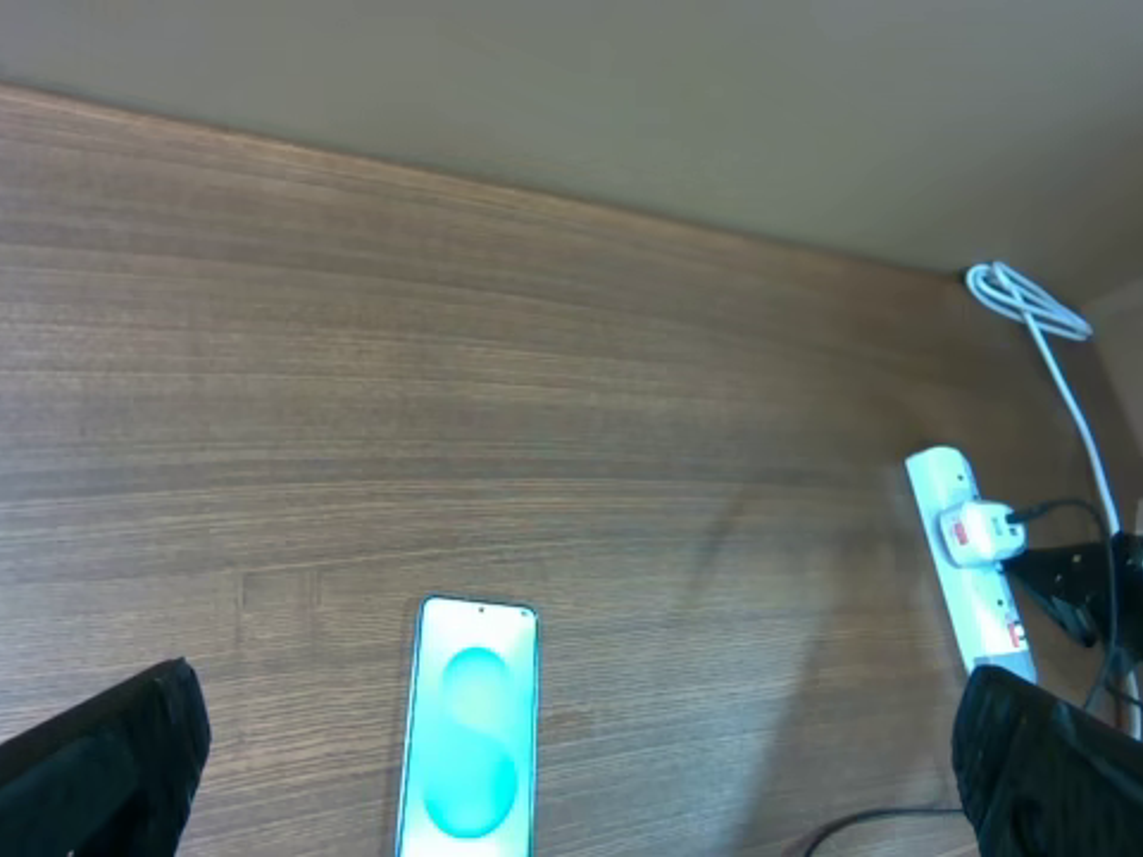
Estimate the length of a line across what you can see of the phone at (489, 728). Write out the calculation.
Real size ~ 6.9 cm
Edges: (408, 725), (534, 730)
Apparent size = sqrt((534 - 408)**2 + (730 - 725)**2) = 126 px
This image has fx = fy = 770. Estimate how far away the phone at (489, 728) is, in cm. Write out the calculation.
Depth = focal length * real size / apparent size = 770 * 6.9 / 126 = 42.2 cm
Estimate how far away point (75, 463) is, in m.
0.37
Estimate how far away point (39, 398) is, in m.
0.38
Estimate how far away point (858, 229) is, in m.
0.72
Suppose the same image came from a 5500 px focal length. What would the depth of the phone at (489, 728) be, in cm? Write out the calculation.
Depth = focal length * real size / apparent size = 5500 * 6.9 / 126 = 301.2 cm
